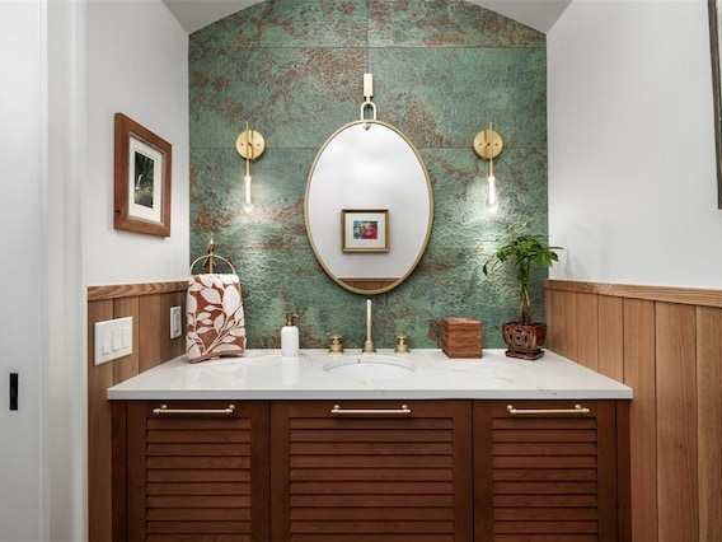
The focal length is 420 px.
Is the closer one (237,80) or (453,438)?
(453,438)

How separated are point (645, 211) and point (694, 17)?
0.50 m

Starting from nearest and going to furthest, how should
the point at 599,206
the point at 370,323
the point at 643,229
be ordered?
the point at 643,229, the point at 599,206, the point at 370,323

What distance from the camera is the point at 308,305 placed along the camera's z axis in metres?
1.93

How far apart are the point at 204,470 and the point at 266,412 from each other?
0.26 metres

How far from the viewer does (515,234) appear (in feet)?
6.23

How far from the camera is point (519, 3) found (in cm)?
177

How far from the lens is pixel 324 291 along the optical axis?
193 cm

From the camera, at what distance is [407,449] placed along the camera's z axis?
4.20 feet

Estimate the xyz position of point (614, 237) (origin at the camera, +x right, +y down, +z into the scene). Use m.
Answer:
(0.86, -0.11, 1.39)

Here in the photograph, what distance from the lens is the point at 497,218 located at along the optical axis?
1.90 metres

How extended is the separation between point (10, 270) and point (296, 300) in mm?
1029

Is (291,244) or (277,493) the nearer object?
(277,493)

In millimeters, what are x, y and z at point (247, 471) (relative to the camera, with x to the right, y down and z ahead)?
(-346, 611, 1298)

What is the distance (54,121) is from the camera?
1.14 metres

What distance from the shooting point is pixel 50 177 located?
1125 mm

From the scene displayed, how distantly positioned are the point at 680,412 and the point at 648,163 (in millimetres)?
700

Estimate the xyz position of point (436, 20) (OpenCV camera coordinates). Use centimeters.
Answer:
(35, -114, 191)

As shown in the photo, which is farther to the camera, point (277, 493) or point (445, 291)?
point (445, 291)

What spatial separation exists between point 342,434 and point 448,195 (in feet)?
3.75

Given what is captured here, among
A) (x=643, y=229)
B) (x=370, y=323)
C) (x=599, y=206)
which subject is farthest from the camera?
(x=370, y=323)

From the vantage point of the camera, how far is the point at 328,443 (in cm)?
129

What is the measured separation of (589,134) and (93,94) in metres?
1.68
